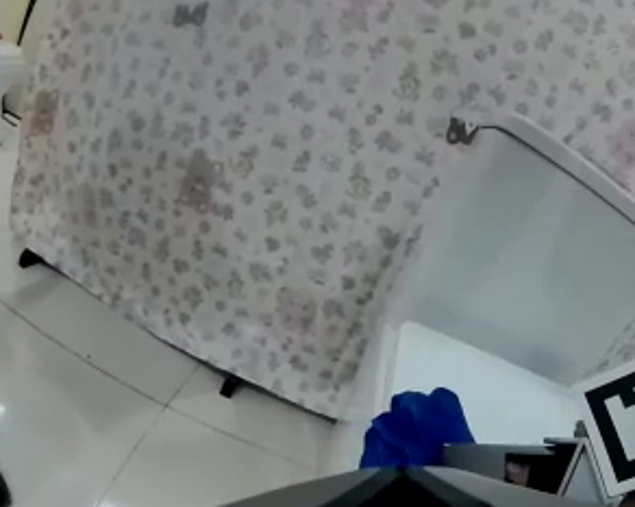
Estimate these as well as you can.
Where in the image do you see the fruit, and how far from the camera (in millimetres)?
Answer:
I can't find the fruit in this picture.
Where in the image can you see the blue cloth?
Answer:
(414, 427)
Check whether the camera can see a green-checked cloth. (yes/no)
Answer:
no
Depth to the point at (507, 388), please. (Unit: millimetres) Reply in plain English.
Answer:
The point at (507, 388) sits about 330 millimetres away.
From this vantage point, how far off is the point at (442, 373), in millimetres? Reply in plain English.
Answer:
The camera is 324 millimetres from the point at (442, 373).
